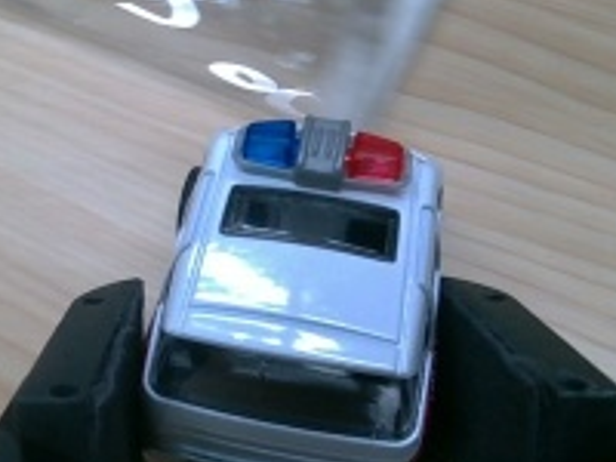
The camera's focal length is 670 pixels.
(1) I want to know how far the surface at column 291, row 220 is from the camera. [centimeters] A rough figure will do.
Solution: It's roughly 9 centimeters from the lens.
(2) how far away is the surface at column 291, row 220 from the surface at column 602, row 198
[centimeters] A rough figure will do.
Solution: I get 8 centimeters.
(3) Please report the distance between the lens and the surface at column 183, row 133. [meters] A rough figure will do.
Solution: That's 0.14 meters.
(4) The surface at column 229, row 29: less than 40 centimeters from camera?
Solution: yes
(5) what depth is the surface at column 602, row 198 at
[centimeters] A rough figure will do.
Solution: It's roughly 14 centimeters from the lens.
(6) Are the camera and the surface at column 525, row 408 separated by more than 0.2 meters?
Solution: no
